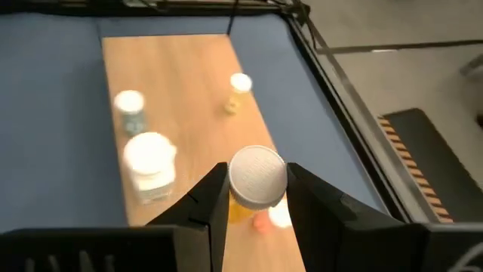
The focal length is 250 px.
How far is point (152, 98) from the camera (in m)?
0.330
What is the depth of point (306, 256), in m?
0.084
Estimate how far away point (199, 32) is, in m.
0.472
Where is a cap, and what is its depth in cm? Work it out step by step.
Location: (257, 169)
Opposite edges: (257, 146), (257, 209)
Size in the image = 209 − 146 = 63 px
True size ≈ 2.7 cm
Depth = focal length × true size ÷ size in the image = 250 × 2.7 ÷ 63 = 10.7 cm
